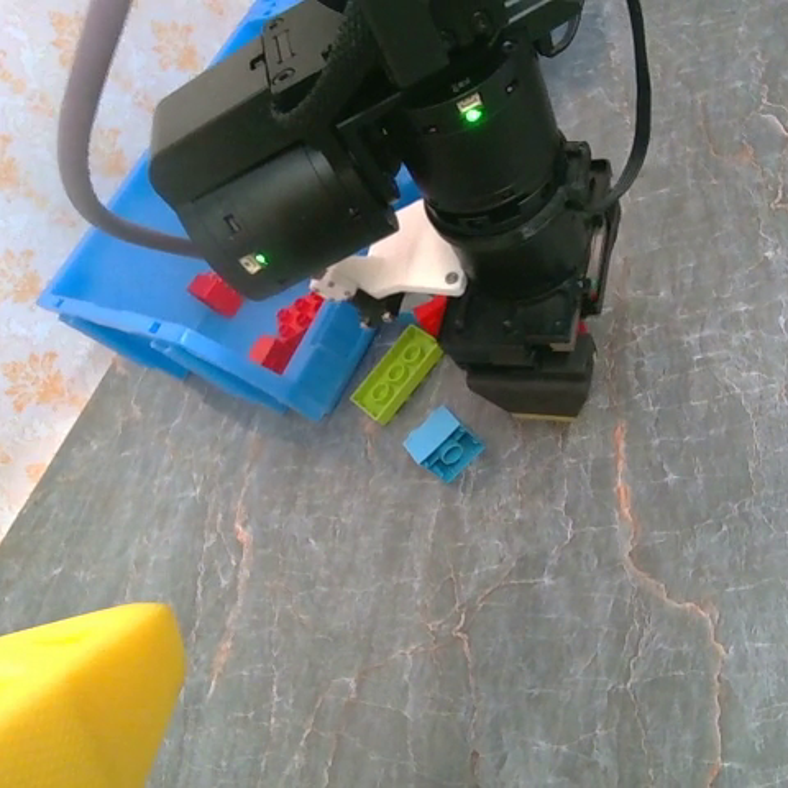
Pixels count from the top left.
(1) Would a 0.25 metres advance along the gripper axis move the fingertips beyond the level of the yellow-green brick at (396, 368)?
Solution: No.
(2) Does forward motion of 0.099 metres put the gripper's fingertips on the near side of the point level with the light blue brick at (444, 442)?
Solution: Yes.
(3) Should the gripper translate right or left in the image frame to increase separation from the yellow-green brick at (396, 368)?
Solution: Right.
(4) If a person nudged the light blue brick at (444, 442) into line with the gripper, toward which side of the image would they nudge it?
Solution: Right.
